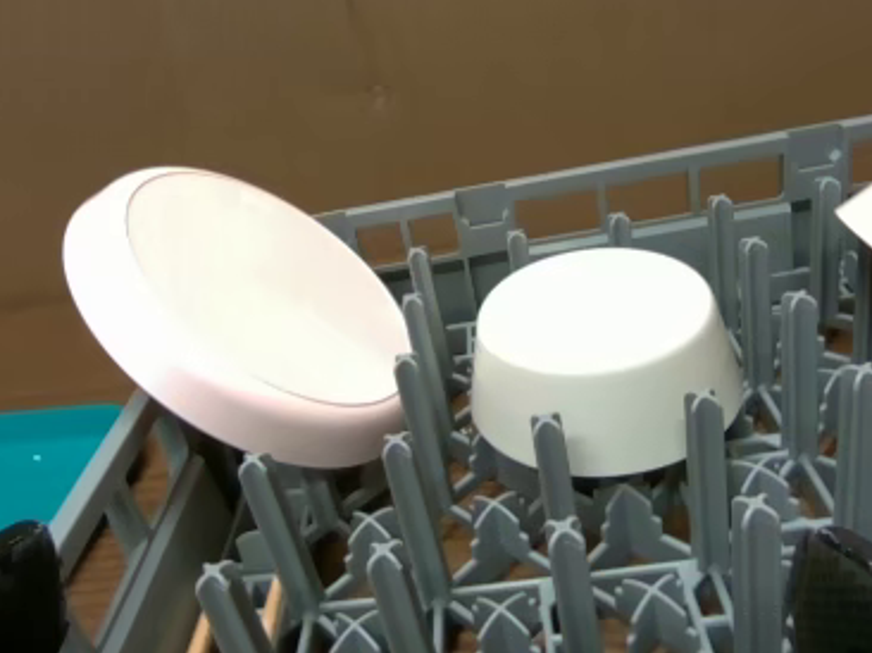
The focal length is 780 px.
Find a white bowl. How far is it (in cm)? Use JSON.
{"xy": [601, 330], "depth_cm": 30.9}
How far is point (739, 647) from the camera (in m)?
0.24
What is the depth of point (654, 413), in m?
0.29
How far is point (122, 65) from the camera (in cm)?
60.3
